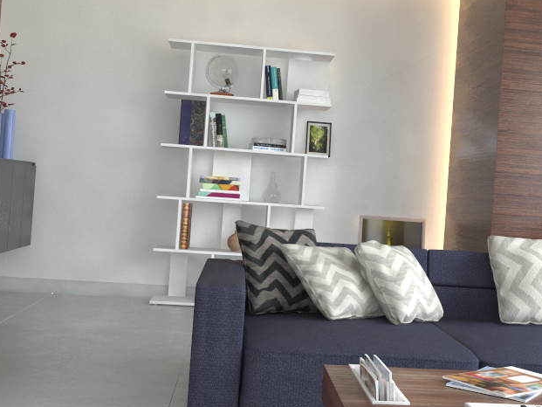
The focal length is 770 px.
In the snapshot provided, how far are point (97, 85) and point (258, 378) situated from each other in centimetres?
351

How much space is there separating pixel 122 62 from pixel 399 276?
316 cm

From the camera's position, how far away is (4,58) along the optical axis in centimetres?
556

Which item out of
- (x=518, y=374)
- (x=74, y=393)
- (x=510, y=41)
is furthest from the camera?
(x=510, y=41)

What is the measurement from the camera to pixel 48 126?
18.3ft

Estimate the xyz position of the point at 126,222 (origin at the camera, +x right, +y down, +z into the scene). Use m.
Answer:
(-1.03, 0.13, 5.62)

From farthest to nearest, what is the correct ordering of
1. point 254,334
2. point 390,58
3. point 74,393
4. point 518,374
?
point 390,58, point 74,393, point 254,334, point 518,374

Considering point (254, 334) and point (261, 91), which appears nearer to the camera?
point (254, 334)

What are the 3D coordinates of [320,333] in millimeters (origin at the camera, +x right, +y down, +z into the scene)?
(183, 475, 2830)

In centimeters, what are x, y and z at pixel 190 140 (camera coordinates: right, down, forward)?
(-55, -44, 539)

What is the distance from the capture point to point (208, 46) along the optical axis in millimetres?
5396

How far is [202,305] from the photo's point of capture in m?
2.65

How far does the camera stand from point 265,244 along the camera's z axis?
10.9 ft

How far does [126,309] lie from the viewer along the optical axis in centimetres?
509

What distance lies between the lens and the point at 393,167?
18.7 ft

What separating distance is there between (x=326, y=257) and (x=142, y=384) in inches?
36.3

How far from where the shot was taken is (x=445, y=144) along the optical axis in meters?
5.71

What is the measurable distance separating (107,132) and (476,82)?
2.61 m

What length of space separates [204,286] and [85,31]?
11.3 ft

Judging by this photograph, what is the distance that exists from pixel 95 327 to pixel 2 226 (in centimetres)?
97

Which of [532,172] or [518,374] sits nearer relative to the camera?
[518,374]

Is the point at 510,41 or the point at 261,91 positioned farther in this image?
the point at 261,91

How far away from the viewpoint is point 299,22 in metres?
5.64
